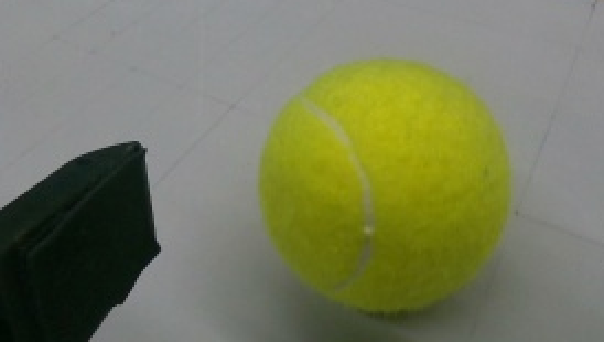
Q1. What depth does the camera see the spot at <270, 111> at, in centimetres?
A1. 20.1

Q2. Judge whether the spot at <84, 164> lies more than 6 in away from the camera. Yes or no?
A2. No.

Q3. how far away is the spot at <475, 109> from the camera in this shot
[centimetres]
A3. 10.9

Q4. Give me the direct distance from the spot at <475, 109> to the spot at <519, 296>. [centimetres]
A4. 6.4

